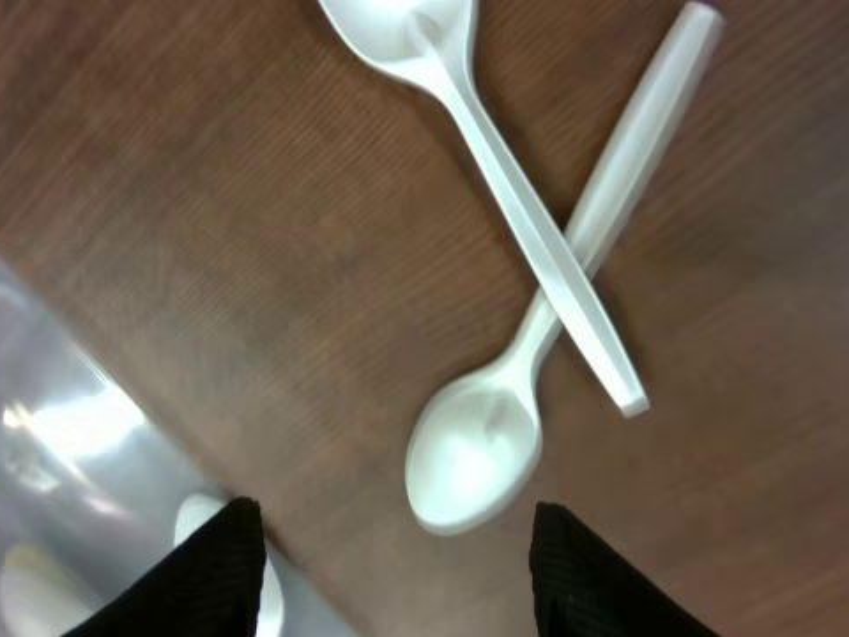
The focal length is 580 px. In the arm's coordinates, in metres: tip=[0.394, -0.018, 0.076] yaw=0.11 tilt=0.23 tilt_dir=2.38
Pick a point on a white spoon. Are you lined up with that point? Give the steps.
White spoon: pixel (478, 436)
Going straight down, the gripper lands at: (439, 358)
Error right in the picture ~ 0.012 m
Error up in the picture ~ -0.024 m
Picture right, in the arm's axes = (cos(yaw), sin(yaw)) = (cos(0.11), sin(0.11)) = (0.994, 0.110)
Picture up, in the arm's axes = (-sin(yaw), cos(yaw)) = (-0.110, 0.994)
Move = error right * picture right + error up * picture up = 0.012 * (0.994, 0.110) + (-0.024) * (-0.110, 0.994) = (0.015, -0.023) m
Goal = tip + move = (0.394, -0.018) + (0.015, -0.023) = (0.409, -0.041) m
Distance to move = sqrt(0.015**2 + (-0.023)**2) = 0.027 m
Lined up (within 0.02 m)? 0.027 >= 0.02, so no
